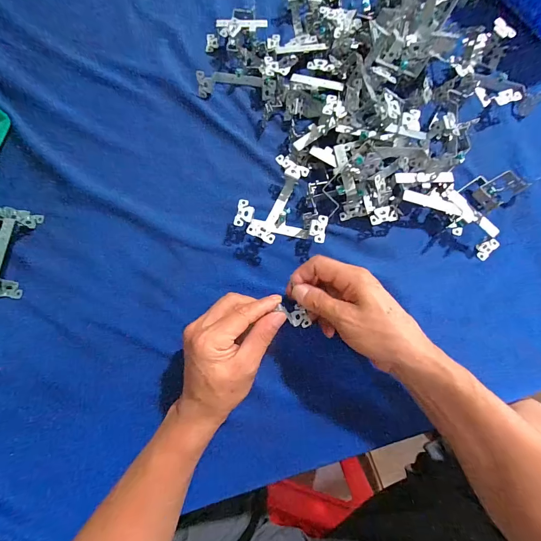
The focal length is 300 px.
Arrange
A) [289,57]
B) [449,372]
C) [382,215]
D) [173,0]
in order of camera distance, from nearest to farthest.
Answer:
[449,372] → [382,215] → [289,57] → [173,0]

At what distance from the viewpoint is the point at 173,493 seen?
276 mm

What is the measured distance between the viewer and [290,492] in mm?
516

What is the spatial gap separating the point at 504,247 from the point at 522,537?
29.0 cm

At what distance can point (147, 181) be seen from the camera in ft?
1.288

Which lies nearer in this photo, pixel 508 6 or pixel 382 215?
pixel 382 215

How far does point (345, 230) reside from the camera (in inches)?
14.54

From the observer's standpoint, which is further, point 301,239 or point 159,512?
point 301,239

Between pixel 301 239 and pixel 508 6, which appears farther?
pixel 508 6

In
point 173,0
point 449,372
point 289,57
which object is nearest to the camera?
point 449,372

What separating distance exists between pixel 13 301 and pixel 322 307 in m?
0.357

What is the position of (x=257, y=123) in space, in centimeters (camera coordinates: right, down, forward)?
(-1.7, -19.8, 41.0)

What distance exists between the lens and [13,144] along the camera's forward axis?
0.400 m

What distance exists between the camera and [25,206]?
387 mm

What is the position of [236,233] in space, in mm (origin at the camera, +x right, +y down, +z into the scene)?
(-42, -46, 377)

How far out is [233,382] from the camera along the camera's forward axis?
27.2 cm

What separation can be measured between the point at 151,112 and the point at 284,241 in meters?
0.258

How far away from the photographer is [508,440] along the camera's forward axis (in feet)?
0.814

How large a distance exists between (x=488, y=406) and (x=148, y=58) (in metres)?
0.580

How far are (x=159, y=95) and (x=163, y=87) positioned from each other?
1.4 centimetres

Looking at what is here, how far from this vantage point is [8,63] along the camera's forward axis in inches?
16.86

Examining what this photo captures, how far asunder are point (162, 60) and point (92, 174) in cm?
19.6

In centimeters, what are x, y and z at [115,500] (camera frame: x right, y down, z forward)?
(-13.5, 20.2, 26.6)
